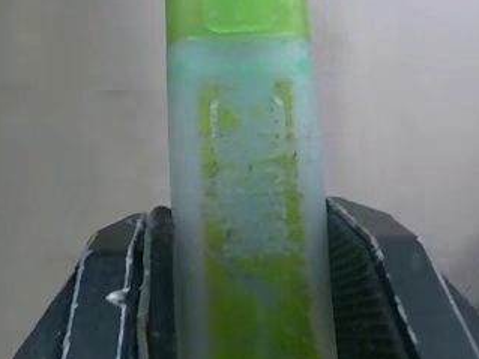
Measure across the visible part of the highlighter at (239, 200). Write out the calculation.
Physical size ≈ 2.3 cm
Endpoints: (171, 205), (322, 196)
Apparent size = √((322 - 171)² + (205 - 196)²) = 151 px
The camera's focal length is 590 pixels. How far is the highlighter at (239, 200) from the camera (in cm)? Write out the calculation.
Distance = focal length · physical size / apparent size = 590 · 2.3 / 151 = 9.0 cm
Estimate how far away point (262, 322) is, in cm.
8.2
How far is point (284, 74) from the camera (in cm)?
9.2
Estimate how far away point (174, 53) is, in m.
0.096
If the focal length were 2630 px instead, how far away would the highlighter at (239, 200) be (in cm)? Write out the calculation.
Distance = focal length · physical size / apparent size = 2630 · 2.3 / 151 = 40.1 cm
